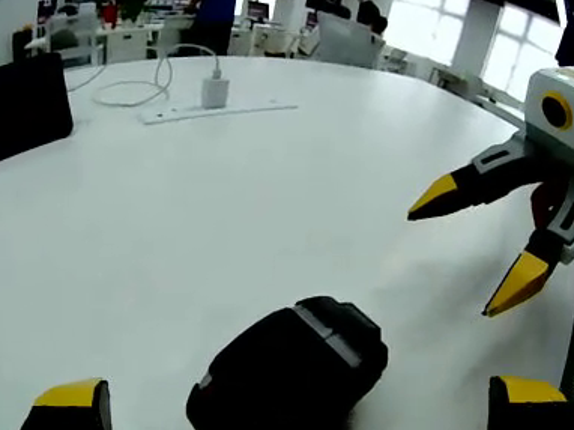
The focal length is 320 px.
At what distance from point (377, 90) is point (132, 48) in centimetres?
297.2

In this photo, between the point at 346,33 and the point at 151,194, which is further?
the point at 346,33

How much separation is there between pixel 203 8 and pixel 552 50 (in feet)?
16.374

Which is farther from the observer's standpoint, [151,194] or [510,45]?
[510,45]

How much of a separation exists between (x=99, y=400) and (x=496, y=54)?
5.899 metres

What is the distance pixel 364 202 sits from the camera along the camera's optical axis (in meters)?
0.347

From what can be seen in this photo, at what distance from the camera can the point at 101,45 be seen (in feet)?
8.130

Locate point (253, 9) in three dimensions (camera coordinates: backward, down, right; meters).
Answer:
(-3.638, -2.741, -0.506)

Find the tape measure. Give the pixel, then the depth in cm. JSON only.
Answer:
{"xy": [290, 385], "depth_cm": 9.2}

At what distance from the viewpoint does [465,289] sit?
0.830ft

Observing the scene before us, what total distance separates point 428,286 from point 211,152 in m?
0.291

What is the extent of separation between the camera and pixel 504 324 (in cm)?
22.2

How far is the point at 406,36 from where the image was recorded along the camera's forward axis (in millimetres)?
5114

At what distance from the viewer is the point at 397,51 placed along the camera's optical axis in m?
5.041

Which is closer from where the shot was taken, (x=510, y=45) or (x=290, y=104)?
(x=290, y=104)

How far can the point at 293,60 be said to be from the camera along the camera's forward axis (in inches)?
47.36

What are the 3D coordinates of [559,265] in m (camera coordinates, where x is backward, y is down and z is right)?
(-0.317, 0.066, 0.372)

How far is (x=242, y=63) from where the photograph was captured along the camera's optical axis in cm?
94.8
